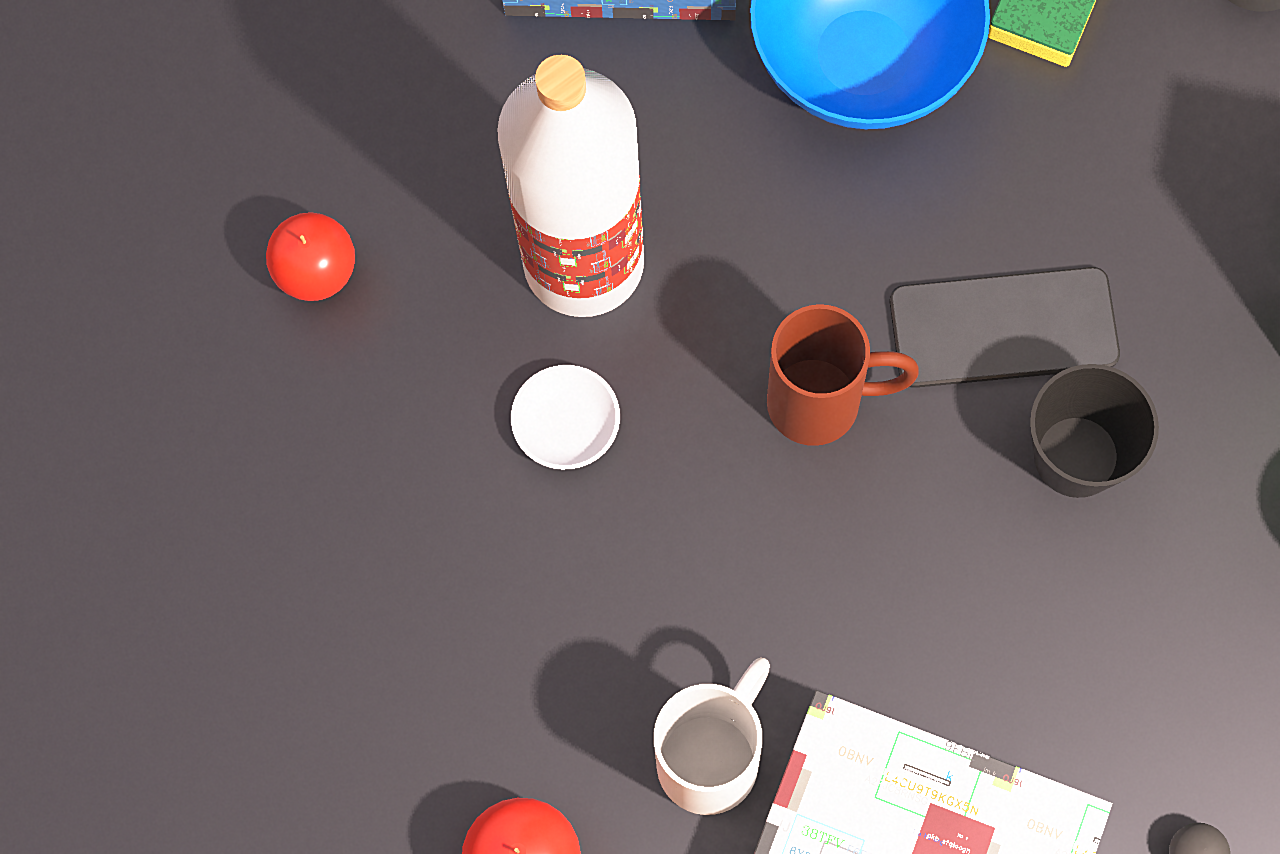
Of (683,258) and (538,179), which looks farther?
(683,258)

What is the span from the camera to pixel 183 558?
168.3cm

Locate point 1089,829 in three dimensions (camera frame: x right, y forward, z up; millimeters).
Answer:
(292, 1558, -261)

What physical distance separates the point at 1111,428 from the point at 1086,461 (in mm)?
29

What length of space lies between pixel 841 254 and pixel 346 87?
38.8cm

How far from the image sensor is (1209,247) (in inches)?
68.20

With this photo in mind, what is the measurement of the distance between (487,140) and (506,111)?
259mm

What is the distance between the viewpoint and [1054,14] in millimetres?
1758

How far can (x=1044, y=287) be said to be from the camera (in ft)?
5.635

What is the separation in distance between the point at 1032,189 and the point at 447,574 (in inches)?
20.00

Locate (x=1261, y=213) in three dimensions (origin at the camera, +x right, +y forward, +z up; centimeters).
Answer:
(45.0, 173.9, 15.5)

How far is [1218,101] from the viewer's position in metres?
1.765

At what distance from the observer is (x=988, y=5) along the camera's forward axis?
1.715m

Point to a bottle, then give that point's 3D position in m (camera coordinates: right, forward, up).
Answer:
(574, 187), at (-0.041, 1.501, 0.150)

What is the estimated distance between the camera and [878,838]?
1.559 m

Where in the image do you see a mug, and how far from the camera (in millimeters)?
(710,743), 1634 millimeters

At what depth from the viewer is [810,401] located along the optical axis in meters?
1.598

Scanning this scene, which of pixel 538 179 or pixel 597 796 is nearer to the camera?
pixel 538 179

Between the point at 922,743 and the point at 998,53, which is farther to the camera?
the point at 998,53
